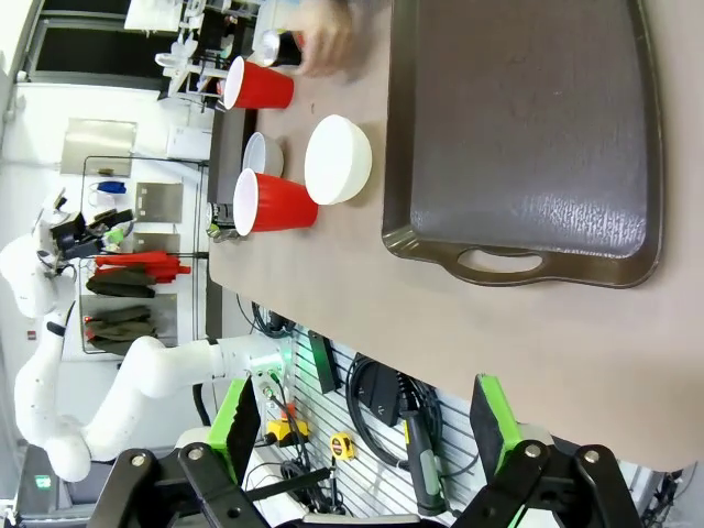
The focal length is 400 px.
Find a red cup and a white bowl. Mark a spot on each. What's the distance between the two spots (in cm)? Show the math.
Red cup: pixel (267, 202), depth ≈ 53.4 cm
White bowl: pixel (338, 154), depth ≈ 46.6 cm
Offset across the image ≈ 11.0 cm
Depth offset = 53.4 - 46.6 = 6.8 cm
Total distance = √(offset across the image² + depth offset²) = √(11.0² + 6.8²) = 12.9 cm
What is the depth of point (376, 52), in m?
0.47
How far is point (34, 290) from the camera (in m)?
0.62
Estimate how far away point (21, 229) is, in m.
2.89
